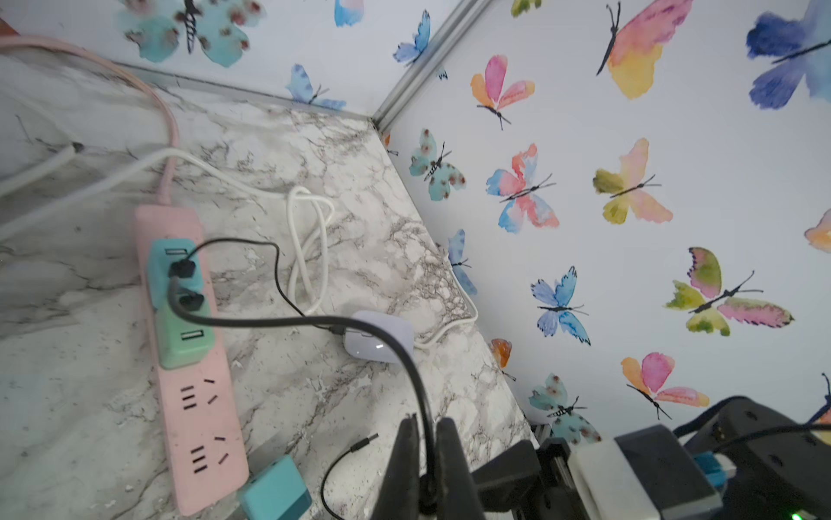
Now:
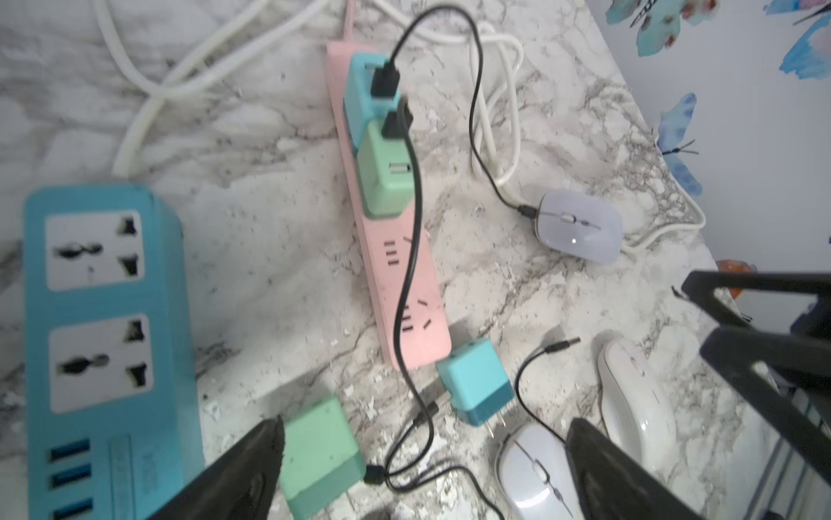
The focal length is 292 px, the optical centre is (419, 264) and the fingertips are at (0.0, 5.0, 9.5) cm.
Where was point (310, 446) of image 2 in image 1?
out of view
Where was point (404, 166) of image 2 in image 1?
[198, 331]
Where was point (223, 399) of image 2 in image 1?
out of view
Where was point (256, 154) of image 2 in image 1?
[27, 312]
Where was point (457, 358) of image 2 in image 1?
[256, 483]
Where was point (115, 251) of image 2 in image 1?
out of view
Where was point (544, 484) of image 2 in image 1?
out of view
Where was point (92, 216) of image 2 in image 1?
out of view
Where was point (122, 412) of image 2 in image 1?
out of view
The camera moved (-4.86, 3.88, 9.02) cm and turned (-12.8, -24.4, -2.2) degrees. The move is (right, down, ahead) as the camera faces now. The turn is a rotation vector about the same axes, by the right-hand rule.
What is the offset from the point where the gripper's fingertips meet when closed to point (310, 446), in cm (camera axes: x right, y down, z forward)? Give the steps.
Same point in image 1: out of view, so can't triangulate
Depth ≈ 15.7 cm
Right of the camera ≈ -5.9 cm
Down from the camera ≈ 9.1 cm
Offset = (right, down, depth) - fingertips = (-5.9, 9.1, 15.7) - (0.0, 5.0, 9.5) = (-5.9, 4.1, 6.2) cm
If I closed now, would that point be between the fingertips? no
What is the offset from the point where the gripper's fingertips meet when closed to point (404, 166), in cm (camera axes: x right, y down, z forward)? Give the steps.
Same point in image 1: (198, 331)
Lens distortion: small, but non-square pixels can throw off triangulation
Depth ≈ 16.5 cm
Right of the camera ≈ -0.8 cm
Down from the camera ≈ -5.2 cm
Offset = (right, down, depth) - fingertips = (-0.8, -5.2, 16.5) - (0.0, 5.0, 9.5) = (-0.8, -10.2, 7.0) cm
If I closed now, would that point be between the fingertips? no
